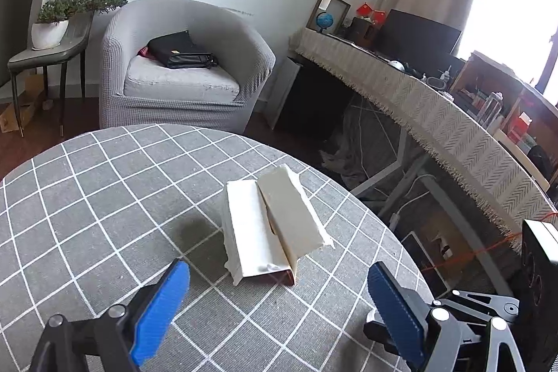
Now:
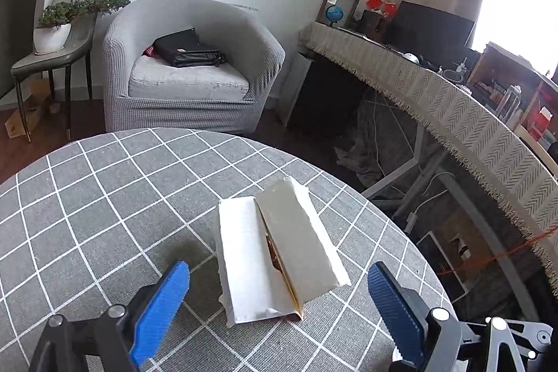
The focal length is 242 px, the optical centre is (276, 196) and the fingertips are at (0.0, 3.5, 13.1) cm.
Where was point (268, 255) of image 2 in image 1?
[267, 224]
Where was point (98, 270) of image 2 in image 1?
[118, 242]
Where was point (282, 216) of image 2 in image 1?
[278, 194]
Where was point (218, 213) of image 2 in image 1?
[226, 192]
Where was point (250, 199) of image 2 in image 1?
[252, 182]
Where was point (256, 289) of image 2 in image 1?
[259, 249]
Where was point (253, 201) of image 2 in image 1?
[254, 183]
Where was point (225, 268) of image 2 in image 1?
[233, 234]
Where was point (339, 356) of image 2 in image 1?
[327, 317]
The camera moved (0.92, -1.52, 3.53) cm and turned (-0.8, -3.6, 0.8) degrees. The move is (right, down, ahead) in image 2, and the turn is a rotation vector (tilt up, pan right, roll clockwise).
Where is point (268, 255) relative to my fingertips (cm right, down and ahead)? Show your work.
Same point in image 1: (267, 224)
Lens distortion: small
Corrected for the turn = (267, 224) rotated by (0.8, 3.6, -0.8) degrees = (283, 221)
Disparity in y = 221 - 255 = -34 px
Pixels from centre = 221 - 196 = 25 px
Depth = (focal length · move down - pixels from centre · move ahead) / disparity = (242 · (-1.52) - 25 · 3.53) / (-34) = (-367.84 - 88.25) / (-34) = -456.09 / (-34) = 13.4 cm
Right of the camera = (x - centre x) · depth / focal length = (268 - 276) · 13.4 / 242 = -0.4 cm
Down from the camera = (y - centre y) · depth / focal length = (255 - 196) · 13.4 / 242 = 3.3 cm
Offset = (right, down, depth) - fingertips = (-0.4, 3.3, 13.4) - (0.0, 3.5, 13.1) = (-0.4, -0.2, 0.3) cm
Between the fingers? yes
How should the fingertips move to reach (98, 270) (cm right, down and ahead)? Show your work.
Same point in image 1: (118, 242)
Lens distortion: too large to triangulate
Estimated depth ≈ 12.0 cm
Right of the camera ≈ -11.6 cm
Down from the camera ≈ 4.8 cm
Offset = (right, down, depth) - fingertips = (-11.6, 4.8, 12.0) - (0.0, 3.5, 13.1) = (-11.6, 1.3, -1.1) cm
Between the fingers? no
